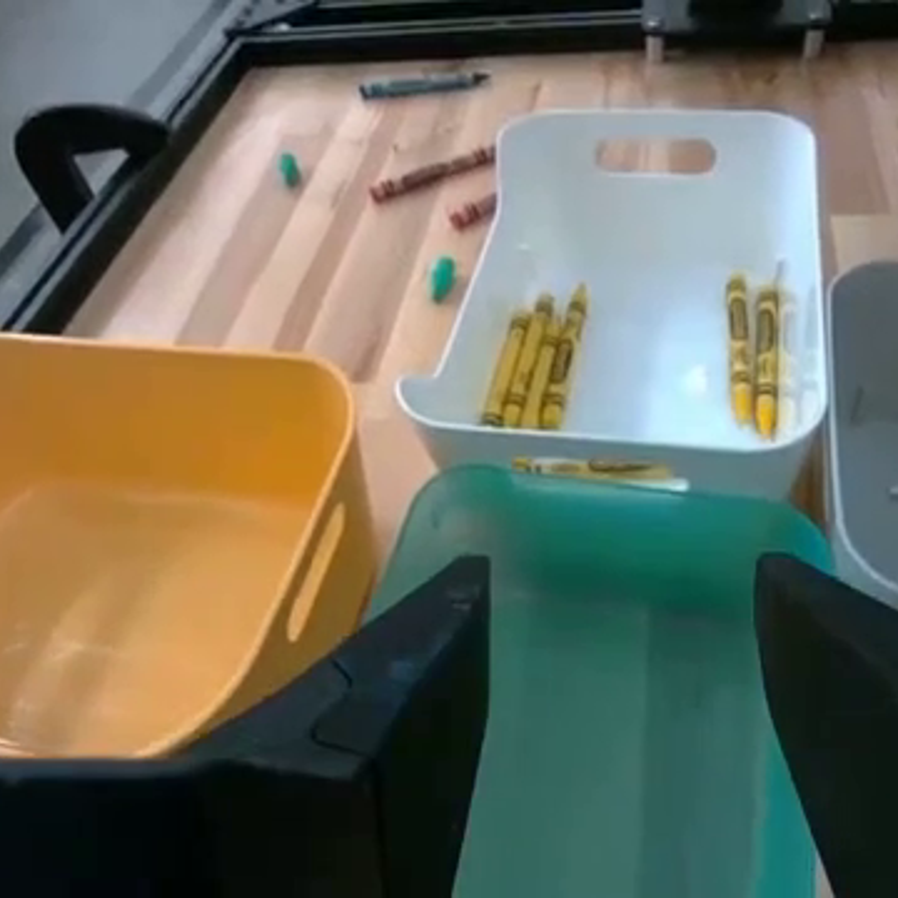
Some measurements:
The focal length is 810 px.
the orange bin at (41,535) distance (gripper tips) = 324 millimetres
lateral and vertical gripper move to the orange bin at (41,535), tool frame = left 229 millimetres / down 92 millimetres
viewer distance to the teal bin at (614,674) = 283 millimetres
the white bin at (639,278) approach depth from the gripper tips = 317 millimetres
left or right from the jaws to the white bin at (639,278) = right
